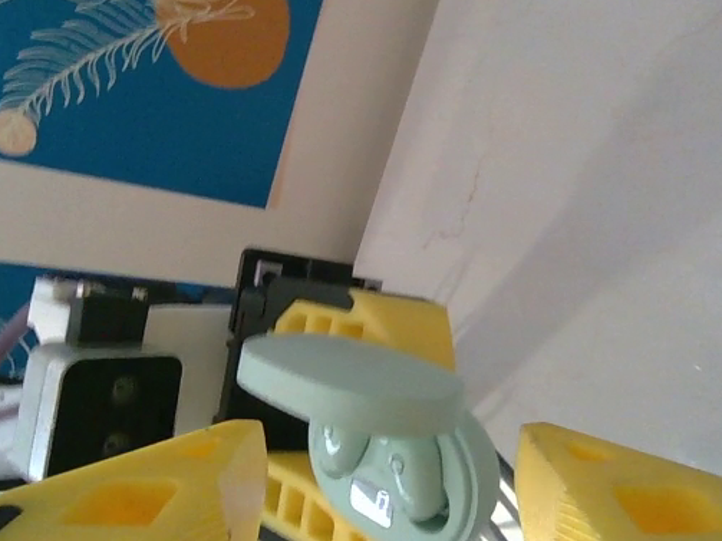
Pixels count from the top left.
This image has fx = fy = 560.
1. How far does the camera sit from the spot at pixel (483, 29) in cm?
60.8
2. How far does the camera sit from the spot at pixel (114, 362) in cm?
17.4
3. How far does the camera sit from the spot at pixel (711, 467) in cm?
35.0
4. How far does the camera sit from the spot at pixel (721, 276) in cm?
35.6
5. How far does the camera sit from the spot at pixel (71, 520) in cm?
6.5
6. How far does the camera sit from the spot at pixel (112, 505) in cm?
7.4
